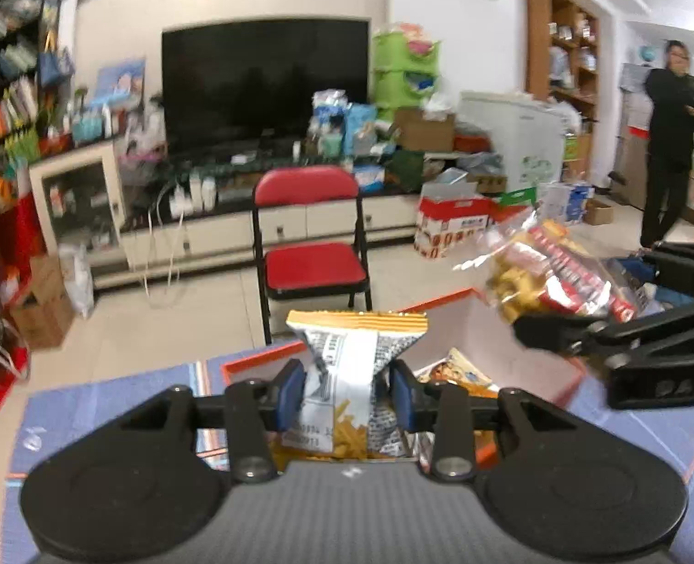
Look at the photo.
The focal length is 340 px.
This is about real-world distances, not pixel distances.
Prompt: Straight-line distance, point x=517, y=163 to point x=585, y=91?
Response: 1.65 meters

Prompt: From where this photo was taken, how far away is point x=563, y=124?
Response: 1.66 meters

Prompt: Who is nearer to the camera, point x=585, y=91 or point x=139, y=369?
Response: Point x=139, y=369

